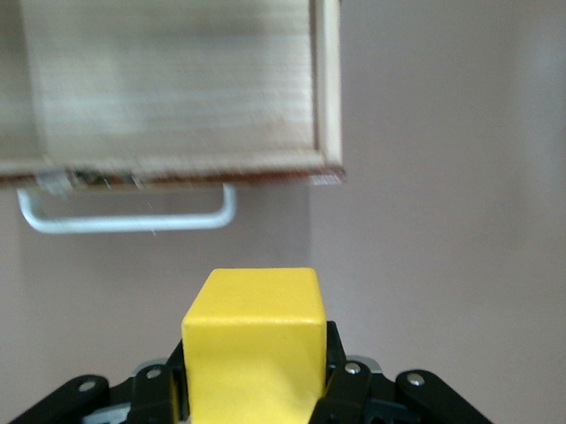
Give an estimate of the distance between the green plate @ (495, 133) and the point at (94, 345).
not found
